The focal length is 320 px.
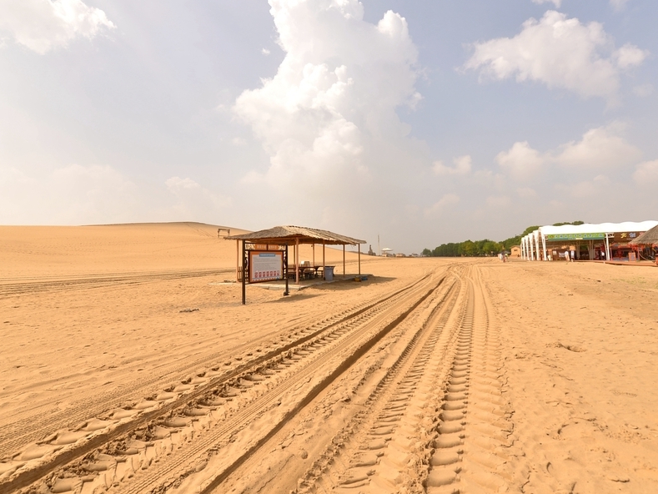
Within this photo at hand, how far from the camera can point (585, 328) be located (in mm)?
6255

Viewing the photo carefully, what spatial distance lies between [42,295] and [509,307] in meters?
15.0

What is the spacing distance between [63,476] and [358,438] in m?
2.22

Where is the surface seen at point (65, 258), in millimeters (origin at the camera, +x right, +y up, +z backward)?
(-23033, -1027, -29287)

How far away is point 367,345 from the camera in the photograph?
213 inches

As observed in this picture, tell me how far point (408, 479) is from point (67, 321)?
8264mm

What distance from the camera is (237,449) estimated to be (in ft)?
8.77

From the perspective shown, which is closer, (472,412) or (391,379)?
(472,412)

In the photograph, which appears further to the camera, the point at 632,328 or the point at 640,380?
the point at 632,328

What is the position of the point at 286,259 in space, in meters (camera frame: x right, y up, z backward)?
(-1.83, -0.59, -14.25)

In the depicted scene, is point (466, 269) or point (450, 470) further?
point (466, 269)

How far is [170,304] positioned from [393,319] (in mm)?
6898

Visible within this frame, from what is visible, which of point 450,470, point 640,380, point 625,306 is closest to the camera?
point 450,470

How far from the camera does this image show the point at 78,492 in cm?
228

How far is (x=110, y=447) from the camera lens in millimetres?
2748

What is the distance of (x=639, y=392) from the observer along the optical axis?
3451mm

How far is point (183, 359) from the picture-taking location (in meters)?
4.86

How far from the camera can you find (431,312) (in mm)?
8277

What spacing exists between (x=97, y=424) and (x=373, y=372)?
2969 mm

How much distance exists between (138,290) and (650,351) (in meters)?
15.0

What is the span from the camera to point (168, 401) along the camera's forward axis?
3508 millimetres

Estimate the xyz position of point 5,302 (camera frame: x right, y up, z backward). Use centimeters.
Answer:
(-960, -166, -1001)

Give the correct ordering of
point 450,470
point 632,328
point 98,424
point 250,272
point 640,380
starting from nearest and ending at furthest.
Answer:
point 450,470
point 98,424
point 640,380
point 632,328
point 250,272
